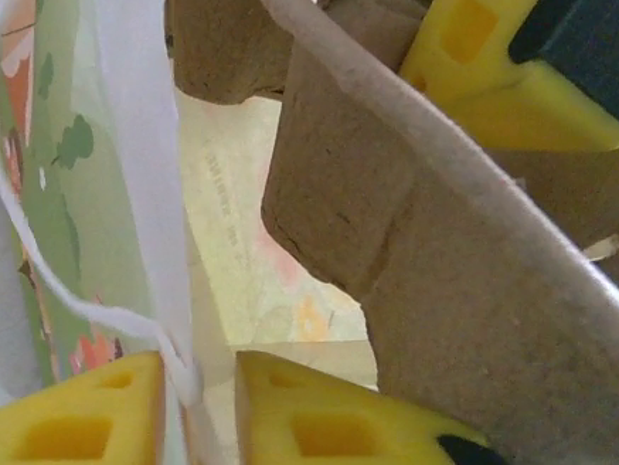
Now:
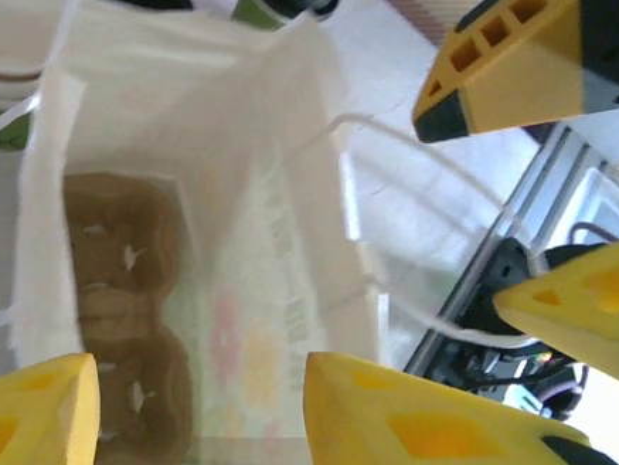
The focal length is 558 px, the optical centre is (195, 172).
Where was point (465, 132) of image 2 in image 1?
moved
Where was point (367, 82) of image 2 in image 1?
out of view
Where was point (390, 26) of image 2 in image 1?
out of view
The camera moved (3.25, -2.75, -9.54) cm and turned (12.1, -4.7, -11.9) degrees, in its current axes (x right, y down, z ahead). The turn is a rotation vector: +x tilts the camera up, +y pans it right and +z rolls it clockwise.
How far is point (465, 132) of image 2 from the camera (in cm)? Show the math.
Match in image 1: it moved, so can't triangulate
Depth ≈ 19.9 cm
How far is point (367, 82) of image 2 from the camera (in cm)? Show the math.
Match in image 1: out of view, so can't triangulate
Depth ≈ 62.5 cm
